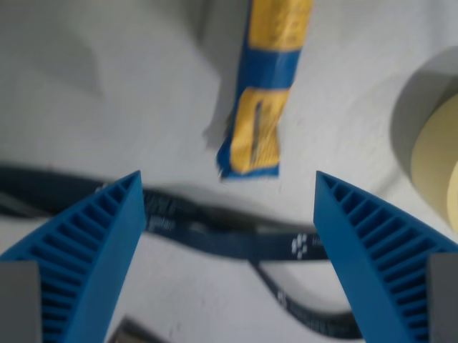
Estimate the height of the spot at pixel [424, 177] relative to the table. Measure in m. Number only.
0.018
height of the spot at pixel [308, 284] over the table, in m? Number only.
0.000
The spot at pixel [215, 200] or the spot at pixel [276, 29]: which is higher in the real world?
spot at pixel [276, 29]
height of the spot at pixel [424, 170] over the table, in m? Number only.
0.018
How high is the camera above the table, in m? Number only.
0.268
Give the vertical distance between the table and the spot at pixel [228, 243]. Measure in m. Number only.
0.019
